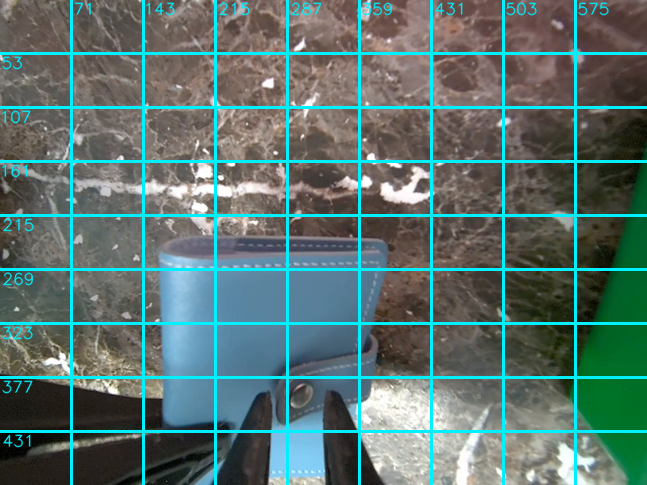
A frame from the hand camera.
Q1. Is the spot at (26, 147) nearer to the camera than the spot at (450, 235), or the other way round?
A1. spot at (450, 235)

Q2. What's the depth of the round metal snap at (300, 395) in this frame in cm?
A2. 9.8

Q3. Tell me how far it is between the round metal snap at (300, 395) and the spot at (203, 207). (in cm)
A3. 9.7

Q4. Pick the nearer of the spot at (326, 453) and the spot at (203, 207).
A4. spot at (326, 453)

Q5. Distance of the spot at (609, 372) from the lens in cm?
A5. 9.6

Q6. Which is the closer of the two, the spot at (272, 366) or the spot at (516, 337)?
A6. spot at (272, 366)

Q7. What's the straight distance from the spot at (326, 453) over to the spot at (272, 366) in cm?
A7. 2.9

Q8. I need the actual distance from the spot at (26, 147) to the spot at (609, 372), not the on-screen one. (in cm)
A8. 30.6

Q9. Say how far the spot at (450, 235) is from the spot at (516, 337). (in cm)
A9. 4.6

